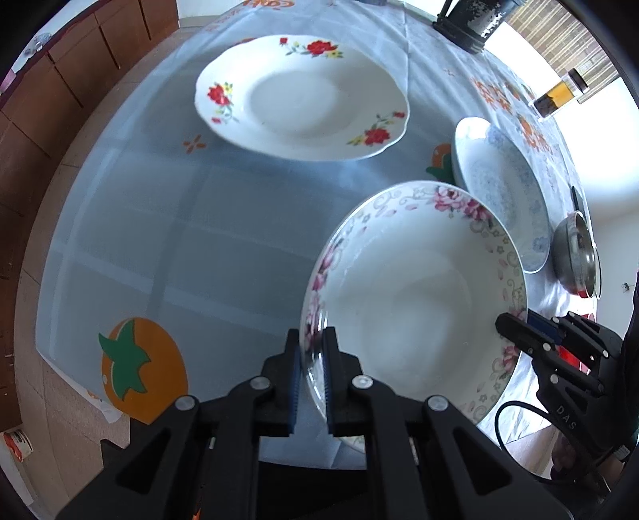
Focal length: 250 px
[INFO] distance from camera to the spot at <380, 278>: 15 cm
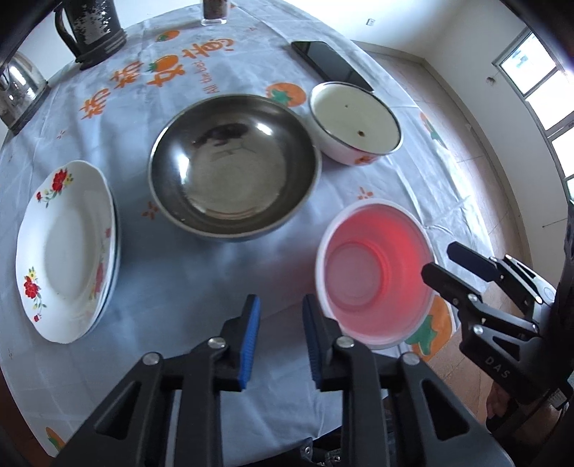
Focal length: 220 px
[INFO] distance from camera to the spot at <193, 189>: 17 cm
